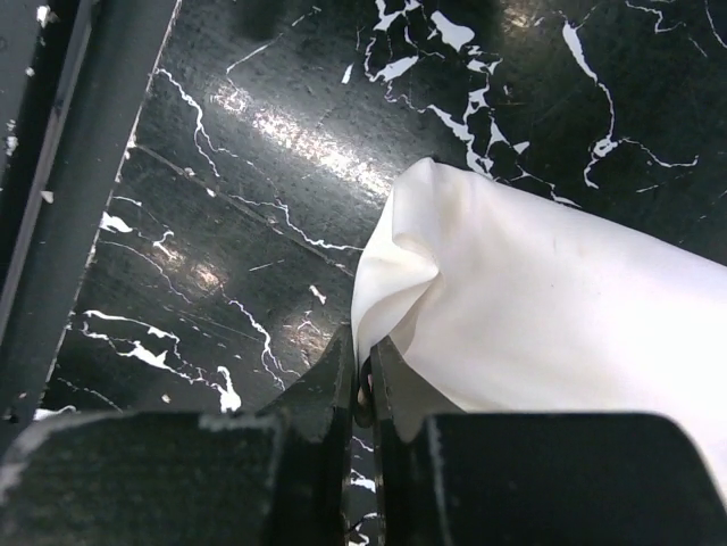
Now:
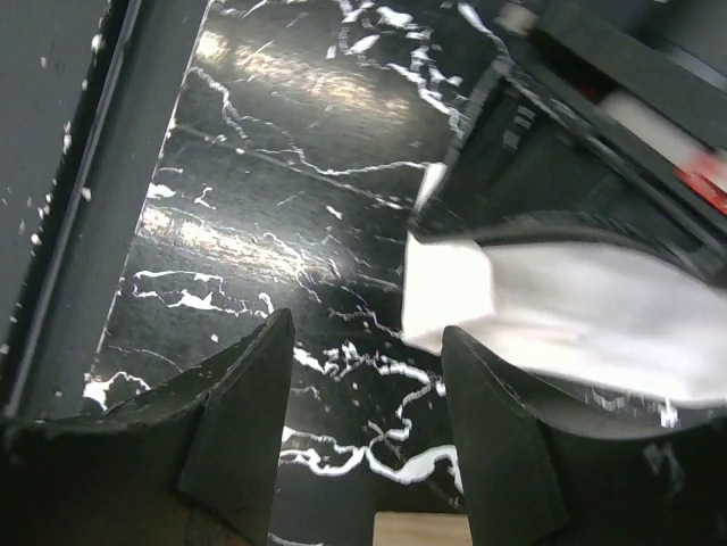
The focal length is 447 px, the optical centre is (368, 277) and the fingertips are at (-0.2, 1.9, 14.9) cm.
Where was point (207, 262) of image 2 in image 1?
[163, 317]
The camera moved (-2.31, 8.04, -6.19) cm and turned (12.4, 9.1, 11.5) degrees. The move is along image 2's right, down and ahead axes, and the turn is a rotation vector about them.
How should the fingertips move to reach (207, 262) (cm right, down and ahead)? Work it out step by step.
Match in image 1: (163, 317)
Lens distortion: small
With the camera's turn undone = (163, 317) rotated by (-12.4, -9.1, -11.5) degrees = (79, 482)
Parallax in y = 482 - 262 = 220 px
Pixels from centre = 482 - 277 = 205 px
Depth = (focal length * move down - pixels from centre * move ahead) / parallax = (447 * 8.04 - 205 * (-6.19)) / 220 = (3593.88 - (-1268.95)) / 220 = 4862.83 / 220 = 22.1 cm
Right of the camera = (x - centre x) * depth / focal length = (207 - 368) * 22.1 / 447 = -8.0 cm
Down from the camera = (y - centre y) * depth / focal length = (262 - 277) * 22.1 / 447 = -0.7 cm
From the fingertips = (right, down, depth) - fingertips = (-8.0, -0.7, 22.1) - (-0.2, 1.9, 14.9) = (-7.8, -2.6, 7.2) cm
Between the fingers? no
